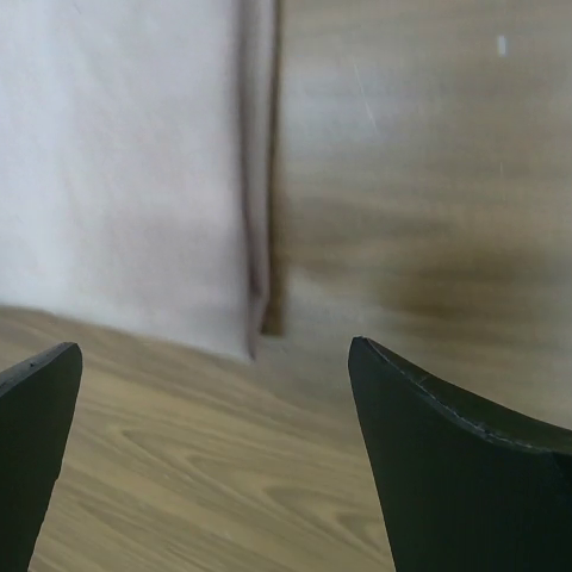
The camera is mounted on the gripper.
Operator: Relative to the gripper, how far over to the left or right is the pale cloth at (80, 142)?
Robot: left 0.062 m
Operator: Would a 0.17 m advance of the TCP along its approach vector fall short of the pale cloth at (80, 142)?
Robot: no
